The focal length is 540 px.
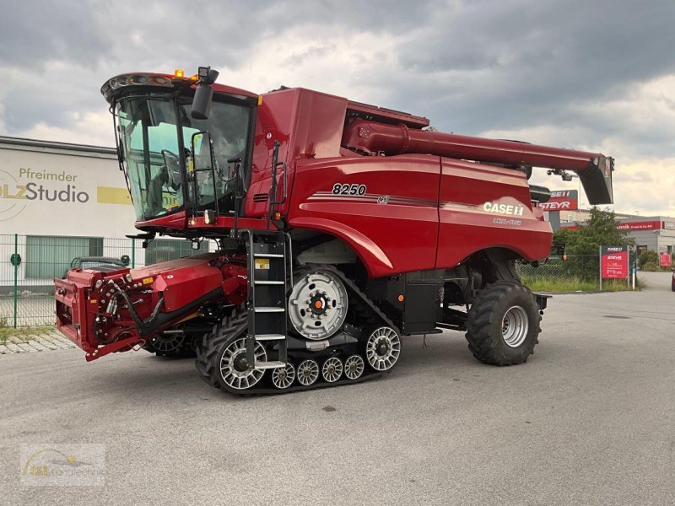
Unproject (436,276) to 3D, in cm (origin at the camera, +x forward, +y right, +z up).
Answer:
(747, 137, -32)

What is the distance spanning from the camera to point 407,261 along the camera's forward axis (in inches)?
269

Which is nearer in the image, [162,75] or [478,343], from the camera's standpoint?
[162,75]

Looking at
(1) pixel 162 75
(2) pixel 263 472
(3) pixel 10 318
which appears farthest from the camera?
(3) pixel 10 318

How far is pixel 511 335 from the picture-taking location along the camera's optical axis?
7.81m

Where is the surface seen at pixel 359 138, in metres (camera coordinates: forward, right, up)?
(6.79, 0.28, 1.44)

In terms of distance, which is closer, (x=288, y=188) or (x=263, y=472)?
(x=263, y=472)

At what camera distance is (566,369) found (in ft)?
23.8

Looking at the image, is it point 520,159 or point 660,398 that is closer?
point 660,398

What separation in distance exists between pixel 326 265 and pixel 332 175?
103 cm

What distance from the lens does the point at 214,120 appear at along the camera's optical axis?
6.02 m

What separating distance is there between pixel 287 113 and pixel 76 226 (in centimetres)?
1776

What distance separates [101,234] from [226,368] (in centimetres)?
1816

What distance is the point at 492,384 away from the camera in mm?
6457

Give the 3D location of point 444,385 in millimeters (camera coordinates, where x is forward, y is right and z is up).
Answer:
(6332, 1254, -1561)

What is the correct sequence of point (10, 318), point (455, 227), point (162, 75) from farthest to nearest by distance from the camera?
point (10, 318)
point (455, 227)
point (162, 75)

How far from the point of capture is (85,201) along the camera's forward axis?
69.5ft

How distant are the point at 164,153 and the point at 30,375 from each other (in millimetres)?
3263

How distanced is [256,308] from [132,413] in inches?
60.2

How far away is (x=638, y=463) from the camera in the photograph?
4020mm

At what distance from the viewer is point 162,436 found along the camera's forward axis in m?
4.51

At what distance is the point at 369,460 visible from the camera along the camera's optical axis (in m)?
4.04

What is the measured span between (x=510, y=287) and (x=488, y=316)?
603mm
